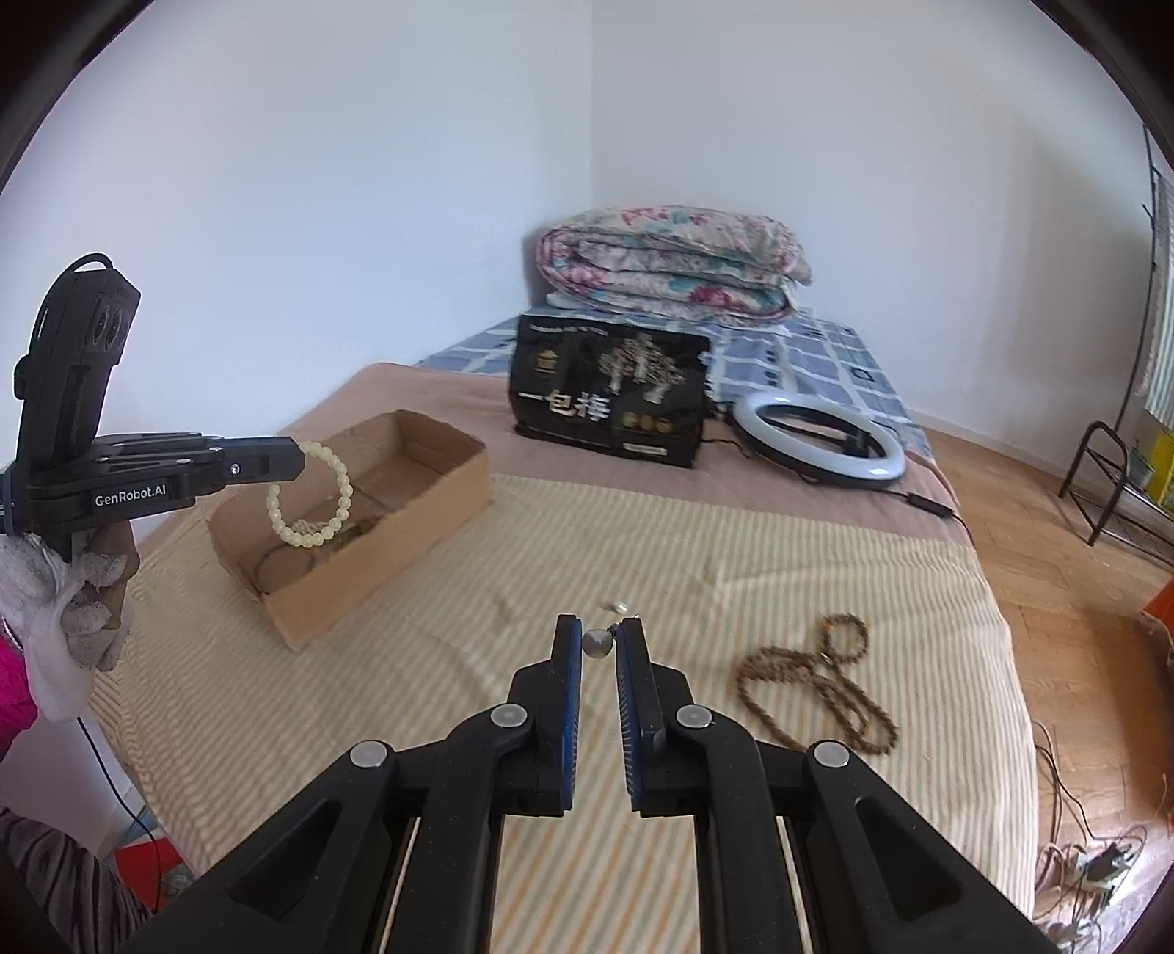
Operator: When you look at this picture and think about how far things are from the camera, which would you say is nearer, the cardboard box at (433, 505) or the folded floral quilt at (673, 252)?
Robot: cardboard box
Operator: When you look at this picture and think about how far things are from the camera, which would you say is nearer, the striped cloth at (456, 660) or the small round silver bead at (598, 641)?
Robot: small round silver bead
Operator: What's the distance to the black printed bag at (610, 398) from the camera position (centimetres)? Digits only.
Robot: 50.5
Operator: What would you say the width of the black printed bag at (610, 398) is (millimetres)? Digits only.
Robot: 152
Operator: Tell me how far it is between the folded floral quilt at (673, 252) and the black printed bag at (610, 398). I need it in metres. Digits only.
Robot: 0.799
